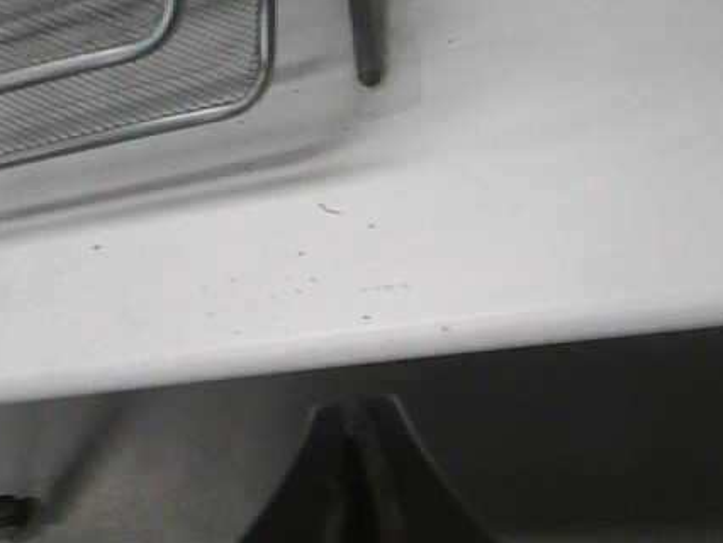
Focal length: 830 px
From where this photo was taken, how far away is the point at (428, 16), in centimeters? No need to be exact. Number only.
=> 35
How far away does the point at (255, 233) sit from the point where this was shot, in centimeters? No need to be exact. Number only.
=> 36
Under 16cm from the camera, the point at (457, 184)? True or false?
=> False
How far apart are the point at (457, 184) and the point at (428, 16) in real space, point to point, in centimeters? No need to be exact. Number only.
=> 8
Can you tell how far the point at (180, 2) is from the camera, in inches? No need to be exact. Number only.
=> 10
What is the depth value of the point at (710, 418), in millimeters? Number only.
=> 941
